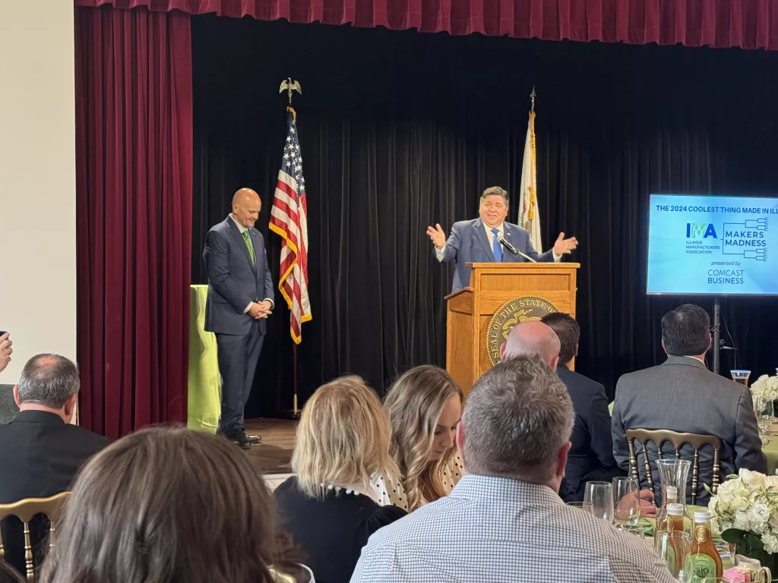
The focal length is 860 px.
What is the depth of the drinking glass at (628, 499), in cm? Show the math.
Edge pixels: (625, 477), (628, 526)
Physical size ≈ 11.9 cm
Size in the image = √((628 - 625)² + (526 - 477)²) = 49 px
Depth = focal length · physical size / size in the image = 860 · 11.9 / 49 = 208.9 cm
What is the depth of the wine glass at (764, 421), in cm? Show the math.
Edge pixels: (759, 396), (766, 445)
Physical size ≈ 20.8 cm
Size in the image = √((766 - 759)² + (445 - 396)²) = 49 px
Depth = focal length · physical size / size in the image = 860 · 20.8 / 49 = 365.1 cm
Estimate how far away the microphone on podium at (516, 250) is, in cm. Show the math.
Edge pixels: (496, 237), (533, 262)
Physical size ≈ 27.3 cm
Size in the image = √((533 - 496)² + (262 - 237)²) = 45 px
Depth = focal length · physical size / size in the image = 860 · 27.3 / 45 = 521.7 cm
